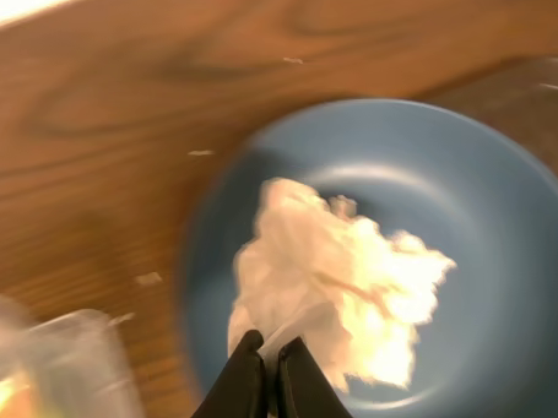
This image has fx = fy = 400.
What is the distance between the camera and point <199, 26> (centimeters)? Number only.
30.5
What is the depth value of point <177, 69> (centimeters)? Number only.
29.3
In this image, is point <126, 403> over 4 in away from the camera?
yep
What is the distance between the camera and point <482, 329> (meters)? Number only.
0.223
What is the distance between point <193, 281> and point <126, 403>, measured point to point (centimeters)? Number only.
8.8
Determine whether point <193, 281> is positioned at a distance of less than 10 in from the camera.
yep
